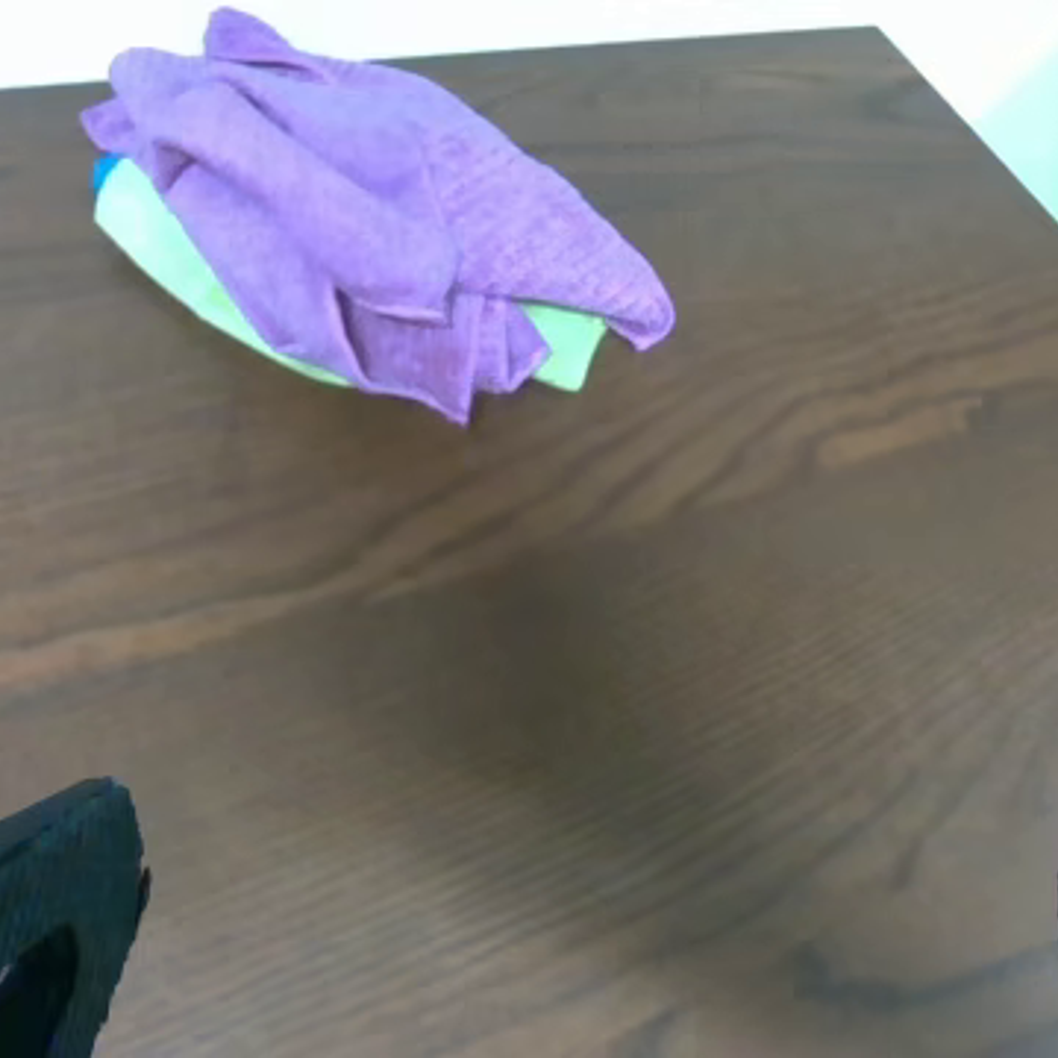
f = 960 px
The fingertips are twenty-five centimetres off the table.
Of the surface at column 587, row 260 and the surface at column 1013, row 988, the surface at column 587, row 260 is higher.
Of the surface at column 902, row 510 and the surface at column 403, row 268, the surface at column 403, row 268 is higher.
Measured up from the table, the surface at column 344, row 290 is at seven centimetres.
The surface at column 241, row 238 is seven centimetres above the table.
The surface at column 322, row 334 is five centimetres above the table.
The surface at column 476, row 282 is five centimetres above the table.
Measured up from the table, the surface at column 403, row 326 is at five centimetres.
